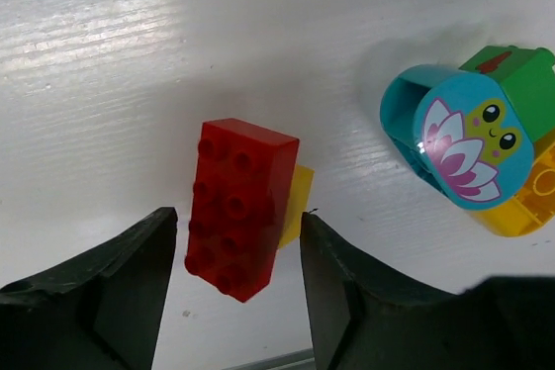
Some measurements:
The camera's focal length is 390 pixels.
**Question:** Would the green lego seen at (526, 78) have to shift right in the image to move horizontally toward the red lego seen at (245, 165)?
**Answer:** no

**Question:** If you average the pixel positions of the red lego seen at (245, 165) and the green lego seen at (526, 78), is the result to the left or right of the red lego seen at (245, 165)?
**Answer:** right

